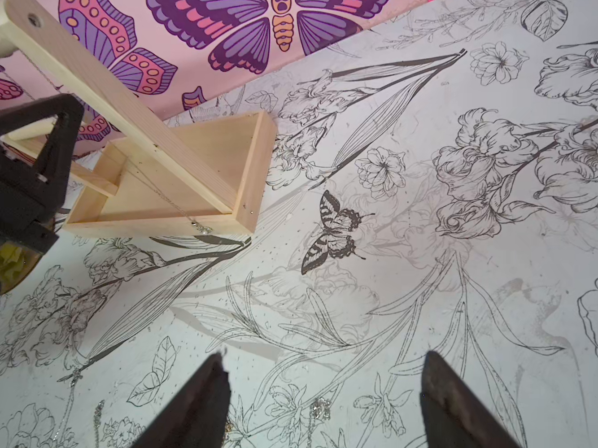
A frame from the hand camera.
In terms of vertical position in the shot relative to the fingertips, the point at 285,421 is further down.
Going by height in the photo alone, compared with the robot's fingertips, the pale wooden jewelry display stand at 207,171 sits higher.
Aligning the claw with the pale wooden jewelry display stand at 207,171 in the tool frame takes 117 millimetres left and 25 millimetres down.
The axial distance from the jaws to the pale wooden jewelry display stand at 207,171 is 221 millimetres.
